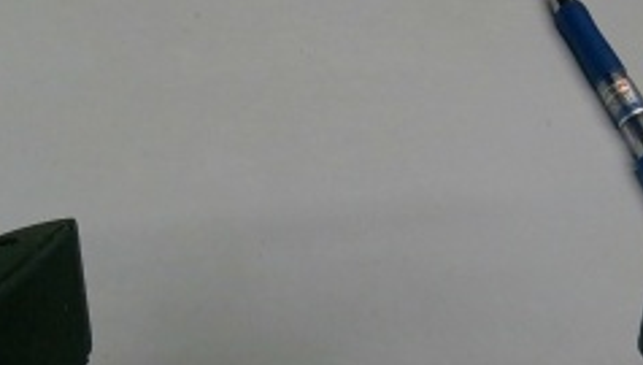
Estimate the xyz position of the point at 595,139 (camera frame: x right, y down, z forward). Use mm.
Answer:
(99, -15, 212)

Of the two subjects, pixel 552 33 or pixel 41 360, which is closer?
pixel 41 360

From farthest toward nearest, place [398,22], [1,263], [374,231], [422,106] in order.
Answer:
[398,22], [422,106], [374,231], [1,263]

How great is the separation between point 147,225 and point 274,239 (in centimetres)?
3.6

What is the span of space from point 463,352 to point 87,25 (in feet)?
0.528

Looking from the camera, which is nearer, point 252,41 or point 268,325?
point 268,325

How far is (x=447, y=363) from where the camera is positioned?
15.4 cm

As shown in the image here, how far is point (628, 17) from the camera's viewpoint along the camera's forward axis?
0.258m

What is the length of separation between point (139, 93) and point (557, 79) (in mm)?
154

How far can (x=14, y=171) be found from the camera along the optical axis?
0.166 metres

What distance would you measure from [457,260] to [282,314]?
5.6 cm

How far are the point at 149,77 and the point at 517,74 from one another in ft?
0.438

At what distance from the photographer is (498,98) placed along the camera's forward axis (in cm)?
21.5

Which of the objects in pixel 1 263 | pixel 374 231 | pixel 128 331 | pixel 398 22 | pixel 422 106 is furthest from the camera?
pixel 398 22

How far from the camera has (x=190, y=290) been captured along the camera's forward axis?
6.04 inches

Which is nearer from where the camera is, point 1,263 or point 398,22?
point 1,263

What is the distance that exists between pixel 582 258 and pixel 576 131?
0.054m

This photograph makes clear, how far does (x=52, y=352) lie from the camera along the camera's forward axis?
80mm

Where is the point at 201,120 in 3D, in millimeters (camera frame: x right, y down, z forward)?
(-38, -19, 187)

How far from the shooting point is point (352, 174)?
0.605 feet

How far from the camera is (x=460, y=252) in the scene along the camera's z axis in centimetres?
17.4

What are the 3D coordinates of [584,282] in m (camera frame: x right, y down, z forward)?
(0.081, 0.031, 0.176)

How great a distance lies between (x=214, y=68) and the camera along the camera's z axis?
20.1 cm
